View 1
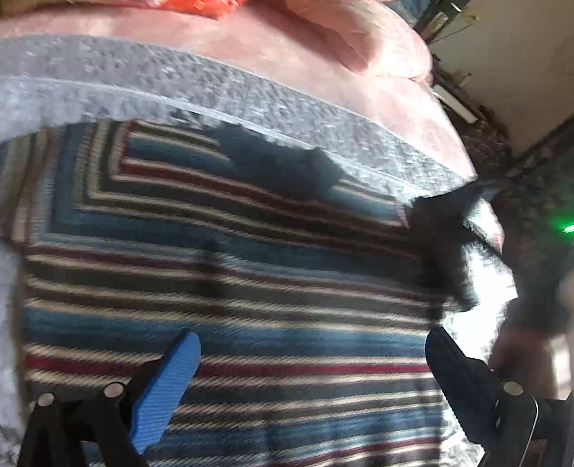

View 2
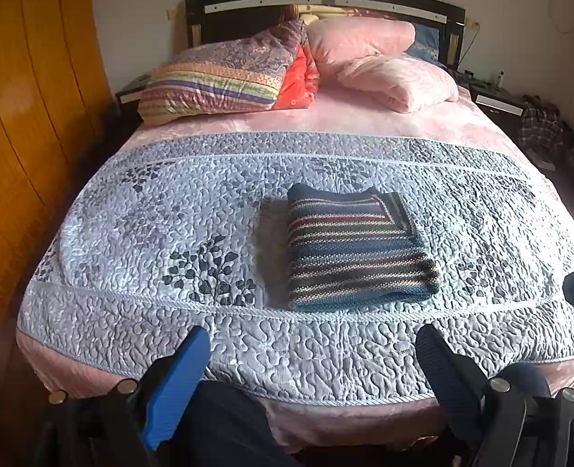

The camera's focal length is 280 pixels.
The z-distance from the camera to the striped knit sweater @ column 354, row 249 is 0.485 meters.
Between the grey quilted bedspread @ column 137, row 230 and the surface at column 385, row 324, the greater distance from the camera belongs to the grey quilted bedspread @ column 137, row 230.
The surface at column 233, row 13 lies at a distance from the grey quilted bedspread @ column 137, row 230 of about 1.714 meters.
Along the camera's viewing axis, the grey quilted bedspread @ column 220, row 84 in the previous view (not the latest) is 0.407 meters out.
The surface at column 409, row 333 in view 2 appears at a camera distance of 0.424 meters.
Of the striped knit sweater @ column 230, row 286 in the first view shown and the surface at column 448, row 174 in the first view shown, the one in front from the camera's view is the striped knit sweater @ column 230, row 286 in the first view shown.
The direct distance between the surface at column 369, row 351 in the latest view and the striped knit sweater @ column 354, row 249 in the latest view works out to 0.179 meters.
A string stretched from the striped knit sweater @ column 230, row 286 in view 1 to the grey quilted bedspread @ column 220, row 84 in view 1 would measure 0.331 meters.
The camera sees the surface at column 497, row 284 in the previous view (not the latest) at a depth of 0.548 meters.
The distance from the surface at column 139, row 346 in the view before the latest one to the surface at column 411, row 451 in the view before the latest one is 0.350 meters.
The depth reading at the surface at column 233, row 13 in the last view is 1.458 meters.
